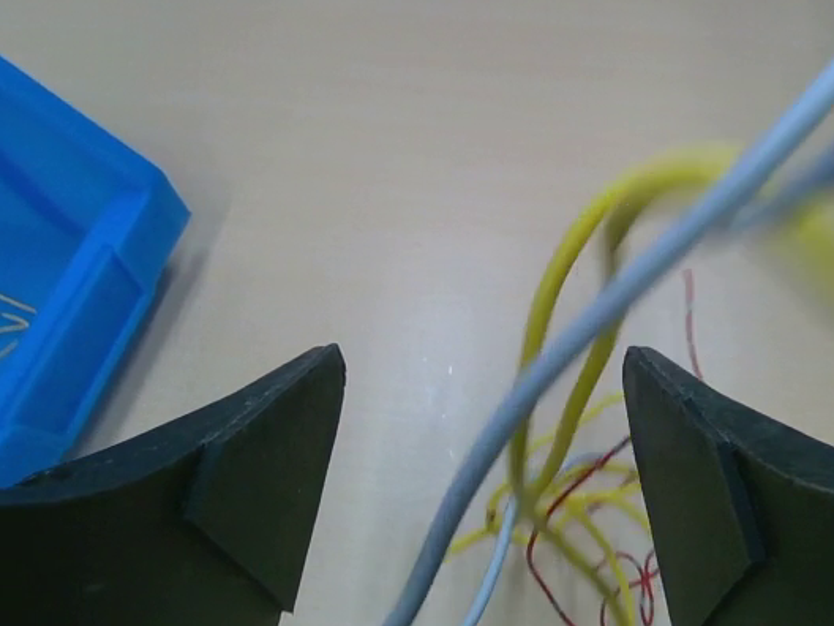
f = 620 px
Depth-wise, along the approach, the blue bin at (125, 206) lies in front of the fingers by 103 millimeters.
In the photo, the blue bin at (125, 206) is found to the left of the gripper.
